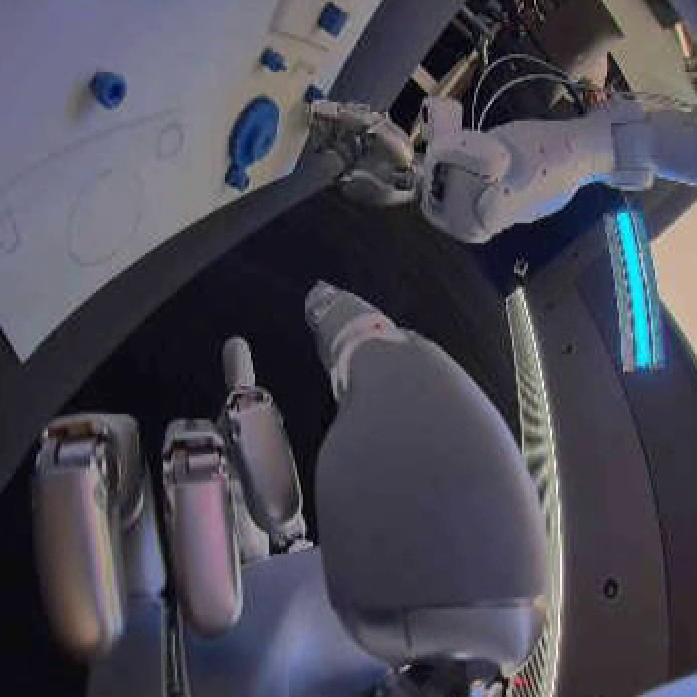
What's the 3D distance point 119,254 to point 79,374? 4.6 in
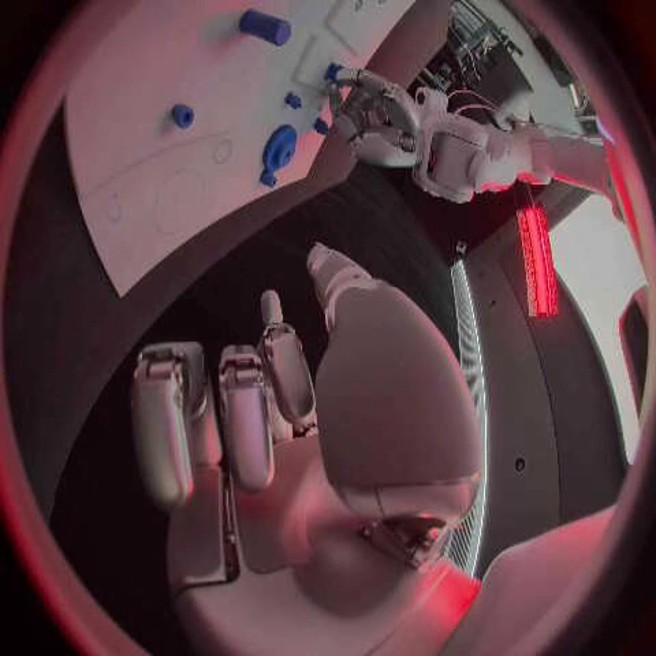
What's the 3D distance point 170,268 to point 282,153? 7.9 in
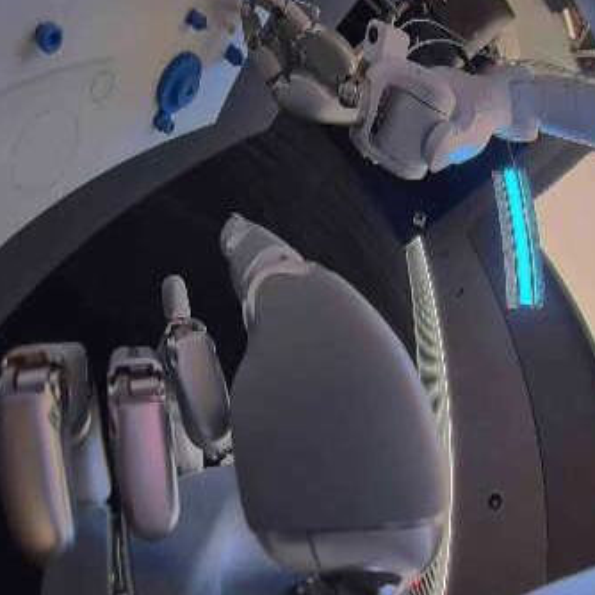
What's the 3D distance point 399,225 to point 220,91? 106.3 in
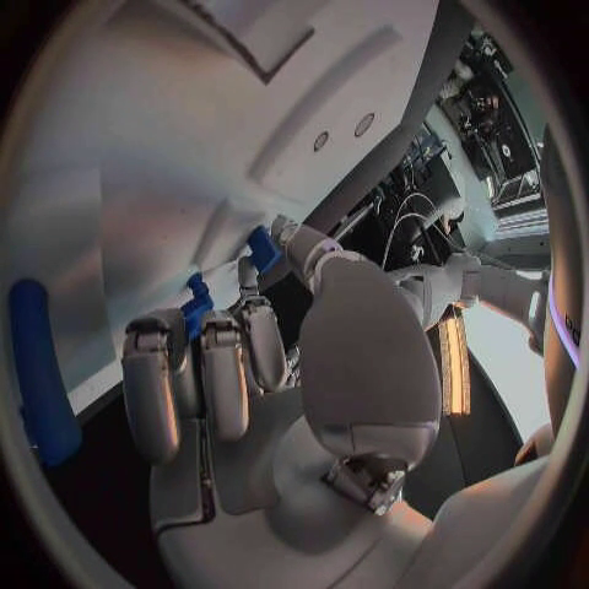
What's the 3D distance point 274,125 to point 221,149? 1.1 in
